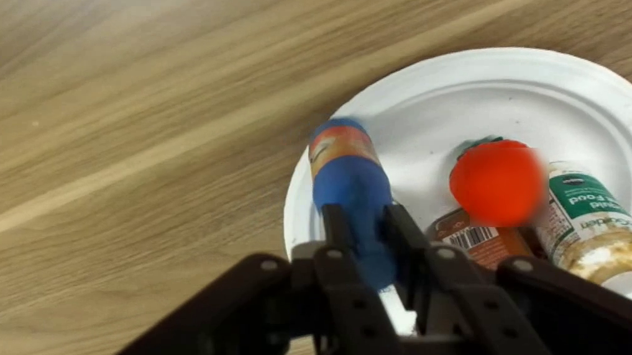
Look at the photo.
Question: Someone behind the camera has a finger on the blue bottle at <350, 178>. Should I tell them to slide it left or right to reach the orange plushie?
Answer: right

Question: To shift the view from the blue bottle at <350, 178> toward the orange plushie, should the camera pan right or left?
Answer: right

